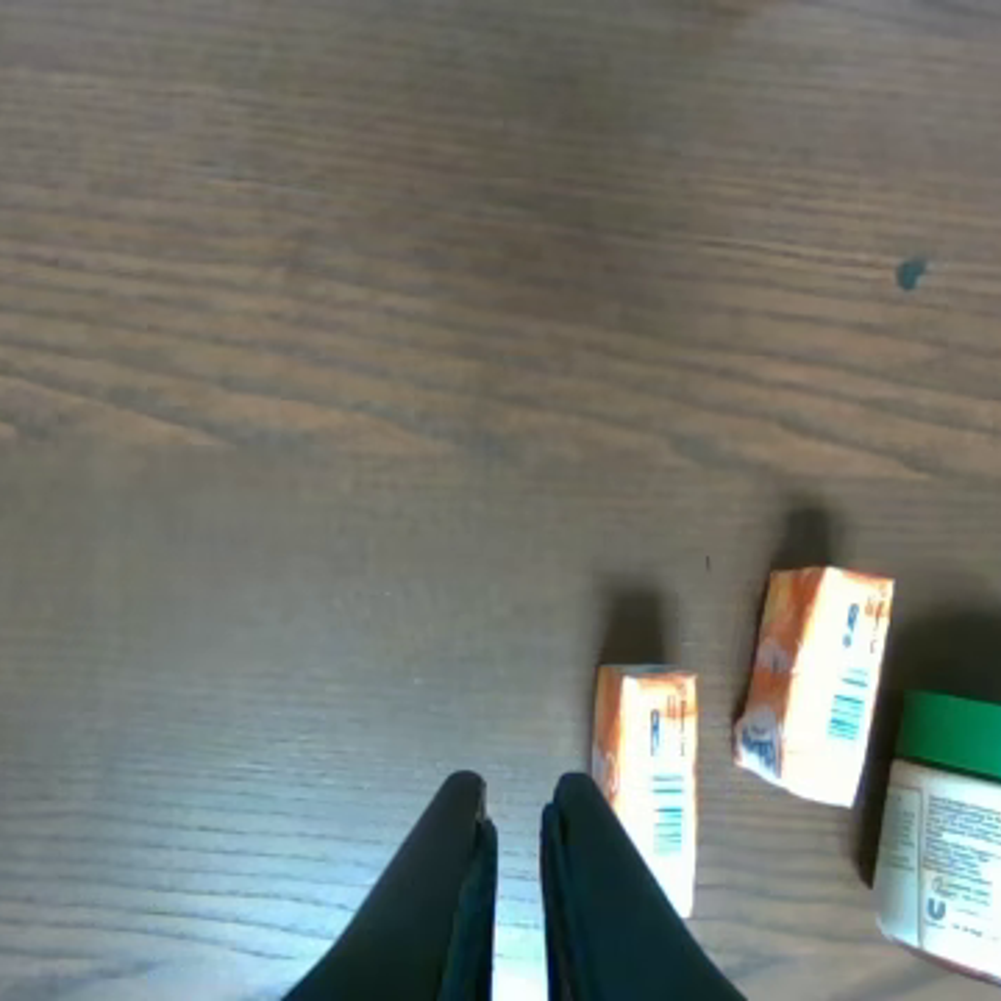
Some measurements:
Would the orange pack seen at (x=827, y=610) have to move leftward in the picture to reach its centre?
yes
To set a cup at the far left of the pair in the image, next to which object should it go, the orange pack or the jar?
the orange pack
To get the jar out of the picture by the shortest sideways route, do I slide it left or right?
right
